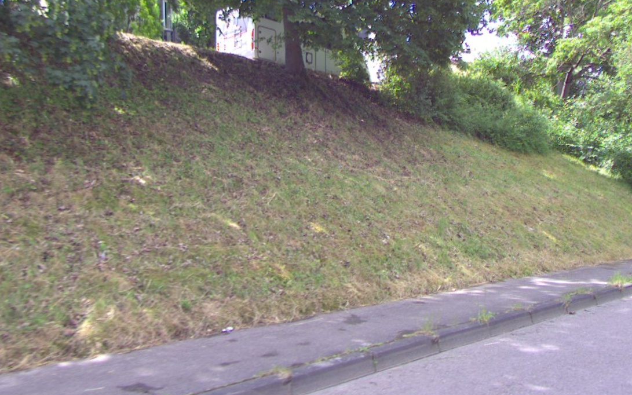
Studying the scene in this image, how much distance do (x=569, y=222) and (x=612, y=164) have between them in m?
11.0

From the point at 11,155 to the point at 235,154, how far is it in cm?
402

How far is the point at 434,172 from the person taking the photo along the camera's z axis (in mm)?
14088

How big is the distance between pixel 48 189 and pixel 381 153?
885 cm

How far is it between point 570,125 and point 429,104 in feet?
30.2

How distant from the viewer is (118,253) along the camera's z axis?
618 cm

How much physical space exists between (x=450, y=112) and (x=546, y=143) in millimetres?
4554

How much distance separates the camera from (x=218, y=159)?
32.9ft

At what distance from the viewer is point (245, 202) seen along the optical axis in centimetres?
881

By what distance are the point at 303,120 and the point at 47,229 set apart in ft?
28.0

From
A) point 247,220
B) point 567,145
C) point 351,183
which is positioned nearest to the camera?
point 247,220

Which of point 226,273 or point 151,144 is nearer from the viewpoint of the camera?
point 226,273

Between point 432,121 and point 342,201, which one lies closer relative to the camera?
point 342,201

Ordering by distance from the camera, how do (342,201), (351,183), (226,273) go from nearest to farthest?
(226,273)
(342,201)
(351,183)

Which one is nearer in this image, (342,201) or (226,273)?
(226,273)

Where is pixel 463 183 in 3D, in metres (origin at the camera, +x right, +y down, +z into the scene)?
(3.44, -0.31, 14.02)

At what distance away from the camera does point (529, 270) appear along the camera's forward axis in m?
10.5

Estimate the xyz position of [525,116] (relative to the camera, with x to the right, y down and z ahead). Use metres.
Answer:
(7.83, -2.94, 22.56)

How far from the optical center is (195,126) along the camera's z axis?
11.1m

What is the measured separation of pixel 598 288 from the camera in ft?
28.9

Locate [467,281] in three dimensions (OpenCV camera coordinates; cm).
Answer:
(231, 125, 915)

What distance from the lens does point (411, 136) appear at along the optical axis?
1691 centimetres

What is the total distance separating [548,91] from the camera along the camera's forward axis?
99.1 ft
